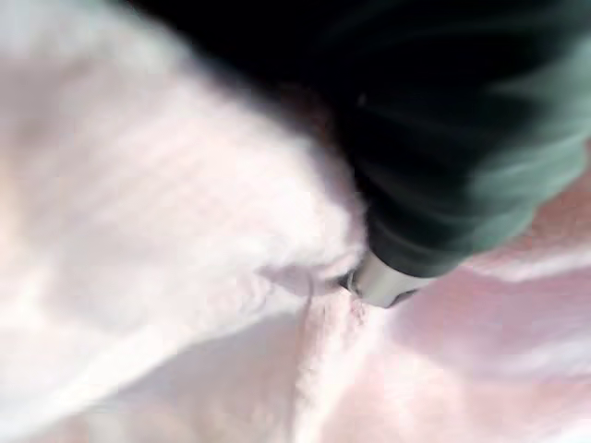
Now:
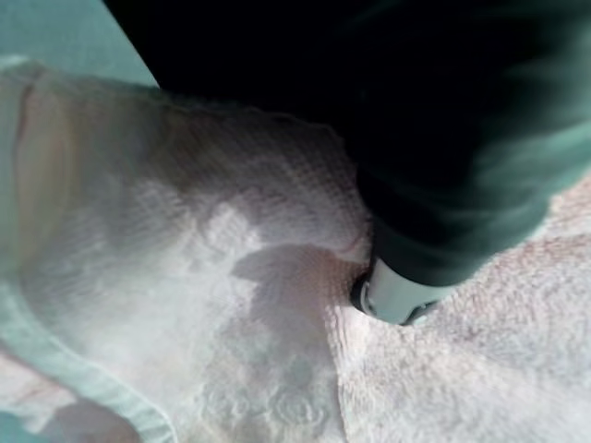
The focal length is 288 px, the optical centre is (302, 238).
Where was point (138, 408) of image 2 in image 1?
out of view
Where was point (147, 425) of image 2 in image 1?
out of view
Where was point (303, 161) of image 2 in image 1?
moved
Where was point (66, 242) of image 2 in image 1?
out of view
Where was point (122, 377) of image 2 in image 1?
out of view
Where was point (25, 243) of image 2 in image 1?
out of view
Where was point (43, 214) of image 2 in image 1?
out of view
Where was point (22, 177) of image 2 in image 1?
out of view
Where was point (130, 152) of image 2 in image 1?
out of view
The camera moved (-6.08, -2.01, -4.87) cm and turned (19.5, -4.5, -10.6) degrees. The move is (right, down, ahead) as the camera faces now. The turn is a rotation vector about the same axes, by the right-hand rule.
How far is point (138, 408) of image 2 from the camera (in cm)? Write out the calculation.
In image 1: out of view, so can't triangulate
Estimated depth ~ 15.3 cm
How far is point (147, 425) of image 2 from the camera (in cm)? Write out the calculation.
In image 1: out of view, so can't triangulate
Estimated depth ~ 15.4 cm
